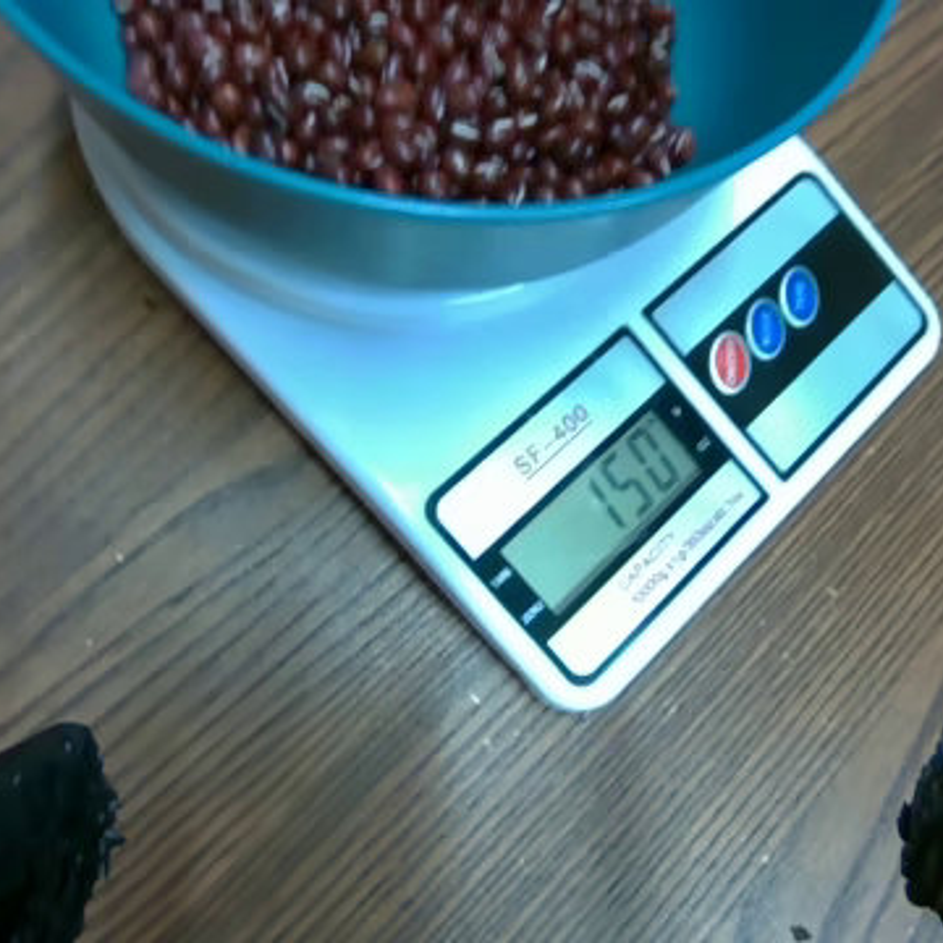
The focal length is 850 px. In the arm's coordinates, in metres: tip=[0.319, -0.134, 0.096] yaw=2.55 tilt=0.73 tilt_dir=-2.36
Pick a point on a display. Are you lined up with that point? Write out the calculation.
Display: pixel (619, 493)
Spot straight below the gripper: (442, 735)
Error right in the image ≈ 0.038 m
Error up in the image ≈ 0.056 m
Image right, in the arm's axes = (cos(yaw), sin(yaw)) = (cos(2.55), sin(2.55)) = (-0.830, 0.558)
Image up, in the arm's axes = (-sin(yaw), cos(yaw)) = (-0.558, -0.830)
Move = error right · image right + error up · image up = 0.038 · (-0.830, 0.558) + 0.056 · (-0.558, -0.830) = (-0.063, -0.025) m
Goal = tip + move = (0.319, -0.134) + (-0.063, -0.025) = (0.256, -0.159) m
Length of the move = √((-0.063)² + (-0.025)²) = 0.068 m
Lined up (within 0.02 m)? 0.068 ≥ 0.02, so no
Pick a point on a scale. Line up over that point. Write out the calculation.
Scale: pixel (580, 443)
Spot straight below the gripper: (442, 735)
Error right in the image ≈ 0.029 m
Error up in the image ≈ 0.066 m
Image right, in the arm's axes = (cos(yaw), sin(yaw)) = (cos(2.55), sin(2.55)) = (-0.830, 0.558)
Image up, in the arm's axes = (-sin(yaw), cos(yaw)) = (-0.558, -0.830)
Move = error right · image right + error up · image up = 0.029 · (-0.830, 0.558) + 0.066 · (-0.558, -0.830) = (-0.061, -0.039) m
Goal = tip + move = (0.319, -0.134) + (-0.061, -0.039) = (0.258, -0.173) m
Length of the move = √((-0.061)² + (-0.039)²) = 0.072 m
Lined up before the move (within 0.02 m)? 0.072 ≥ 0.02, so no
